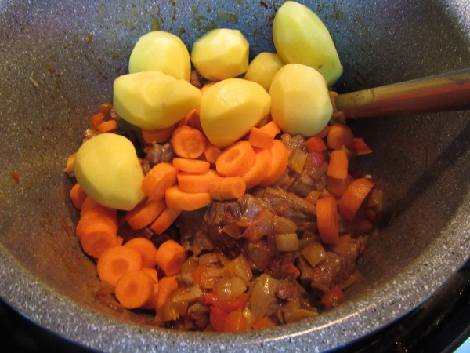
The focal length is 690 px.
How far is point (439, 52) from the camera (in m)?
0.467
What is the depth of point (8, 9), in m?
0.458
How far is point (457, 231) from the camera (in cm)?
38.5
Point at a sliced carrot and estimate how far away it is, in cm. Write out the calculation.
Position in the image: (327, 220)
Edge pixels: (325, 198), (330, 243)
Span in the image = √((330 − 325)² + (243 − 198)²) = 45 px
Real span ≈ 3.1 cm
Depth = focal length × real span ÷ span in the image = 690 × 3.1 ÷ 45 = 47.5 cm
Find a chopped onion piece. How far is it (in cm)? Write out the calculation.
Position in the image: (261, 296)
Edge pixels: (254, 322), (267, 274)
Span in the image = √((267 − 254)² + (322 − 274)²) = 50 px
Real span ≈ 3.1 cm
Depth = focal length × real span ÷ span in the image = 690 × 3.1 ÷ 50 = 42.8 cm
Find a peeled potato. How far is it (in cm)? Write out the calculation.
Position in the image: (153, 99)
Edge pixels: (113, 97), (200, 100)
Span in the image = √((200 − 113)² + (100 − 97)²) = 87 px
Real span ≈ 5.9 cm
Depth = focal length × real span ÷ span in the image = 690 × 5.9 ÷ 87 = 46.8 cm
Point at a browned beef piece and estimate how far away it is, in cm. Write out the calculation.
Position in the image: (330, 267)
Edge pixels: (301, 279), (358, 256)
Span in the image = √((358 − 301)² + (279 − 256)²) = 61 px
Real span ≈ 4.1 cm
Depth = focal length × real span ÷ span in the image = 690 × 4.1 ÷ 61 = 46.4 cm
